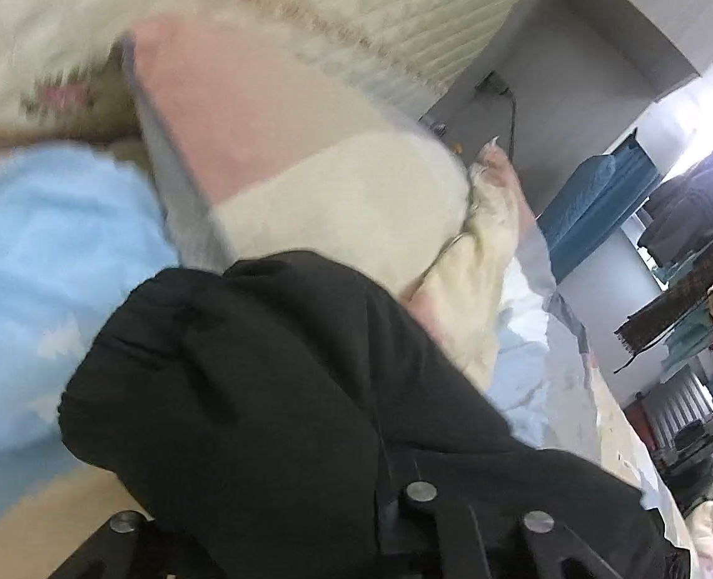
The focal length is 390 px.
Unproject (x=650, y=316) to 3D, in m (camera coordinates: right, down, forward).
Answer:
(1.082, 0.076, 1.124)

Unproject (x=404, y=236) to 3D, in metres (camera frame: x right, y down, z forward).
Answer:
(0.034, -0.037, 0.266)

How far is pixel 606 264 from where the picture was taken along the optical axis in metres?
1.82

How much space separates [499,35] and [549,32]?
0.33 m

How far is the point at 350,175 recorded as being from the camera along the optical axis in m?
0.26

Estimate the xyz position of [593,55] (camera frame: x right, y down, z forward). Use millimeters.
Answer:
(774, -766, 910)

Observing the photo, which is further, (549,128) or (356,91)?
(549,128)

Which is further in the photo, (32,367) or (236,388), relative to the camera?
(32,367)

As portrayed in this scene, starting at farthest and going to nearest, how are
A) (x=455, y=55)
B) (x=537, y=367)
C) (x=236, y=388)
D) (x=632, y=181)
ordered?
1. (x=632, y=181)
2. (x=455, y=55)
3. (x=537, y=367)
4. (x=236, y=388)

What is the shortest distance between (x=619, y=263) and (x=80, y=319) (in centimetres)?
228.4

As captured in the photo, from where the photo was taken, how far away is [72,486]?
0.318 ft

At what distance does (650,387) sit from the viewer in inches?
73.34

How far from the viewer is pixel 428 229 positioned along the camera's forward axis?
0.29 metres

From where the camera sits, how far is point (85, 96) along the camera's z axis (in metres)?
0.21

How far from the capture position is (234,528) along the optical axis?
6.6 centimetres

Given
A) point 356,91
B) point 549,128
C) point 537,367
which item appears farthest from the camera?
point 549,128

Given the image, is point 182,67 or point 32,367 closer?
point 32,367

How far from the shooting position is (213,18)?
0.25m

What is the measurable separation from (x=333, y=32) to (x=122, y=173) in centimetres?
31.2

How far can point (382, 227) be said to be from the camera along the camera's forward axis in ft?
0.83

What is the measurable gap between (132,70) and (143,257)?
12.8 cm

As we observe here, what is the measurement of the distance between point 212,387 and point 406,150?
1.015 ft

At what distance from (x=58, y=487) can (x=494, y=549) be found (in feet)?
0.45
